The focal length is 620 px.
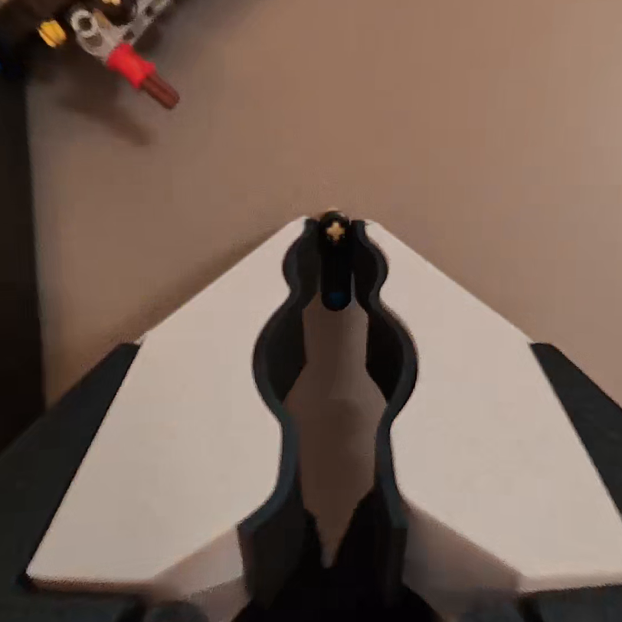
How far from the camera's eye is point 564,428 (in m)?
0.08

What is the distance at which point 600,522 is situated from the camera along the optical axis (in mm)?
68

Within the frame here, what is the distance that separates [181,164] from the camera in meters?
0.16

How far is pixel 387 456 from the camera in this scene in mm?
76

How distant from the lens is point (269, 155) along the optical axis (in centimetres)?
16.2

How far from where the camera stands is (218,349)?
95 millimetres

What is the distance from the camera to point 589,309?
15.8 cm

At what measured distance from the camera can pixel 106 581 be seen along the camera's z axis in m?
0.07

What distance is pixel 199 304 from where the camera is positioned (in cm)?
10.5
